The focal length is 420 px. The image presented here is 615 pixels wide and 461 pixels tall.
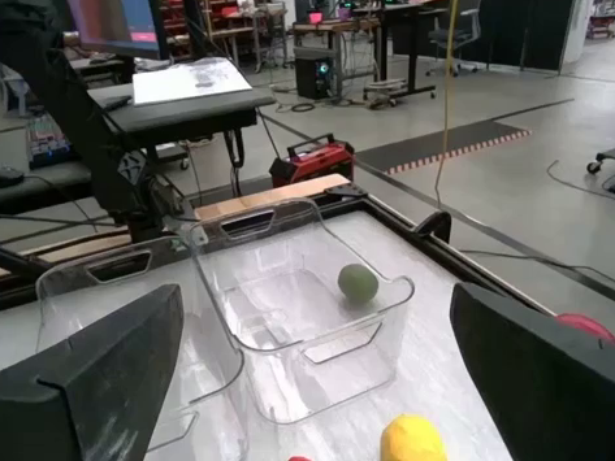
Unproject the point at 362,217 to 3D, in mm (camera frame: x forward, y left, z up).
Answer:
(746, -94, 23)

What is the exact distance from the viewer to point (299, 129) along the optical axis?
14.558ft

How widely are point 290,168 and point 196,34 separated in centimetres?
108.2

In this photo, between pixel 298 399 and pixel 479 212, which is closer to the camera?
pixel 298 399

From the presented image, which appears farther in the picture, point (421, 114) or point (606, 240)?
point (421, 114)

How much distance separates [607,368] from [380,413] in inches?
14.32

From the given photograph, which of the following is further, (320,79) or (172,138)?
(320,79)

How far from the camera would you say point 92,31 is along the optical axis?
0.99m

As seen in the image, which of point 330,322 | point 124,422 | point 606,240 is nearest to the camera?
point 124,422

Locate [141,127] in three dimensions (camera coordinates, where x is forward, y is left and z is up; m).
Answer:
(0.889, 0.363, 0.224)

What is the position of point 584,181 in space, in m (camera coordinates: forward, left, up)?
(2.856, -1.799, 0.323)

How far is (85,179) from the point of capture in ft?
2.79

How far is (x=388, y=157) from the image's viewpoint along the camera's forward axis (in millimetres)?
3470

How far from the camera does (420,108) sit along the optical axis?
4.71m

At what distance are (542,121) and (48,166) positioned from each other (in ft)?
13.83

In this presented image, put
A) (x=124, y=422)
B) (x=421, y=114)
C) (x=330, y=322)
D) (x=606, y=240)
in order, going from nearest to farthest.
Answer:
(x=124, y=422), (x=330, y=322), (x=606, y=240), (x=421, y=114)

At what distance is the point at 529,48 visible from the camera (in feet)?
18.46

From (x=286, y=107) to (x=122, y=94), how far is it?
4277 millimetres

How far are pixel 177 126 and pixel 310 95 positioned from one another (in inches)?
188.74

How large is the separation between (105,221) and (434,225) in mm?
618

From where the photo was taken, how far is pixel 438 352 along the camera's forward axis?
46.0 centimetres

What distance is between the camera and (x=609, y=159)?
2.88m

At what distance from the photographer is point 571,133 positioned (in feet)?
11.99
